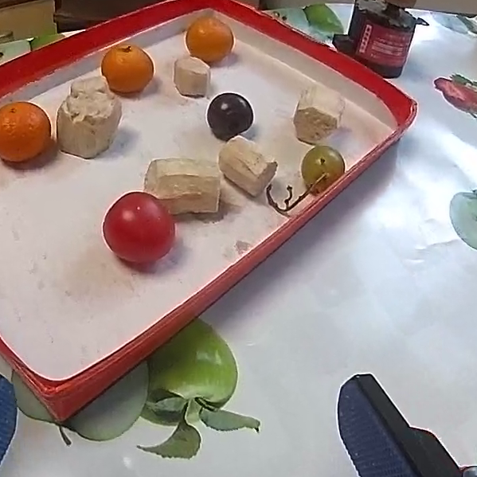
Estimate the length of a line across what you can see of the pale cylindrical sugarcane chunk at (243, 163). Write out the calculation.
Actual size ~ 3.2 cm
Opposite edges: (221, 147), (269, 183)
Size in the image = sqrt((269 - 221)**2 + (183 - 147)**2) = 60 px
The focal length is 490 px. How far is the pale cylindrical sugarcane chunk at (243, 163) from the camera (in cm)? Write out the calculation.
Distance from the camera = focal length * actual size / size in the image = 490 * 3.2 / 60 = 26.1 cm
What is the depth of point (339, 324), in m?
0.216
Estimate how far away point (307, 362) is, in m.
0.202
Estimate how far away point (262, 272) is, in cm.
23.4
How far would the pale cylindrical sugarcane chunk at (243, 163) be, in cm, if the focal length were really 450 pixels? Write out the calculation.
Distance from the camera = focal length * actual size / size in the image = 450 * 3.2 / 60 = 24.0 cm
